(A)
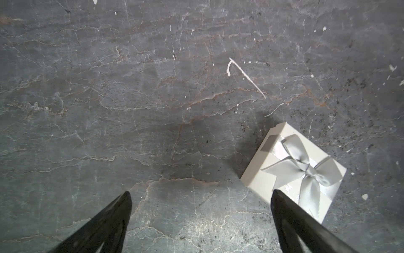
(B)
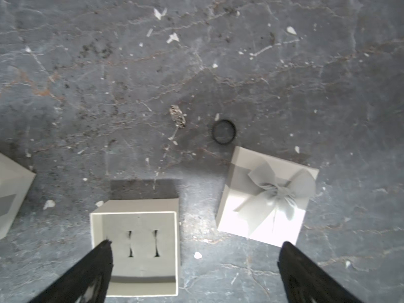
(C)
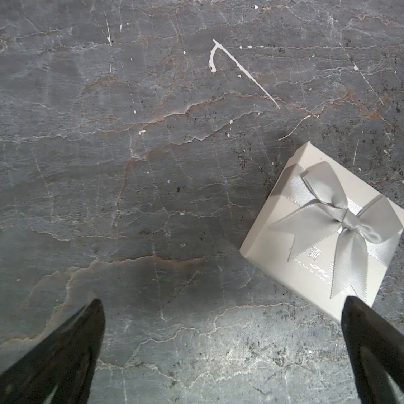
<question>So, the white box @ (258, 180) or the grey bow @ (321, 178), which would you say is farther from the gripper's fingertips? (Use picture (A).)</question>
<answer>the grey bow</answer>
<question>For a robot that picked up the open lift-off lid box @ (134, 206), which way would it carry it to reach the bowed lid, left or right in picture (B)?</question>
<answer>right</answer>
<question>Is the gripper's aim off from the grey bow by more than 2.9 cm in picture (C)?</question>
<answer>yes</answer>
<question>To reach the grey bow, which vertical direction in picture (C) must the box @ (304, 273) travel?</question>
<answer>up</answer>
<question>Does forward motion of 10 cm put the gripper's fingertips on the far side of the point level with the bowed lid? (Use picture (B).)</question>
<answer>yes</answer>
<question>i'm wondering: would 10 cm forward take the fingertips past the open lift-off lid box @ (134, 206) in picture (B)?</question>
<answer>yes</answer>
